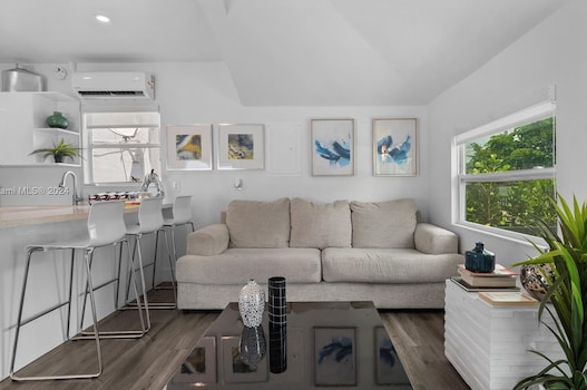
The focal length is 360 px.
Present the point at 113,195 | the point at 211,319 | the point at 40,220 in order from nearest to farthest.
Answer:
the point at 40,220, the point at 211,319, the point at 113,195

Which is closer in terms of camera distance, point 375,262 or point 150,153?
point 375,262

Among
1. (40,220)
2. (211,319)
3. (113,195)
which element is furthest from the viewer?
(113,195)

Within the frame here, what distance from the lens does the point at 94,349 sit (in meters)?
2.44

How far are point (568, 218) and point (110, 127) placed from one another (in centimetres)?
438

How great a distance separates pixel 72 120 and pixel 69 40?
1.01 meters

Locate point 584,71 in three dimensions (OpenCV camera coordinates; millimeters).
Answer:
(1465, -622, 1848)

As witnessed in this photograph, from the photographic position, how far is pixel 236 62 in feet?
11.3

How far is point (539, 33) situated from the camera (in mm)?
2188

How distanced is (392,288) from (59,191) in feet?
12.7

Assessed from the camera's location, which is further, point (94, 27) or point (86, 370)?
point (94, 27)

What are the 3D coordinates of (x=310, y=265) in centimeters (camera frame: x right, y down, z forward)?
(14, 60, 307)

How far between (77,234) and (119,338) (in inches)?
33.7

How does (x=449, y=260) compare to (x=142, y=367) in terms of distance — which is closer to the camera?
(x=142, y=367)

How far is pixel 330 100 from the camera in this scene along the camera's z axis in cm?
408

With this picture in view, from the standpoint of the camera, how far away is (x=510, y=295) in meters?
1.80

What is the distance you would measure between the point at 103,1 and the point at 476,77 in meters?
3.13

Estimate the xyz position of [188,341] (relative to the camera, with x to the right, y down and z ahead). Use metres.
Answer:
(-0.75, 1.04, 2.55)

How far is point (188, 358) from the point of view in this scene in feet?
4.76

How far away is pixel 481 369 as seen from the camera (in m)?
1.79

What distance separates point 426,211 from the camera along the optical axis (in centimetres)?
421

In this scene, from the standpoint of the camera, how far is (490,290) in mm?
1930

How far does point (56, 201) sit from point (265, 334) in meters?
3.78
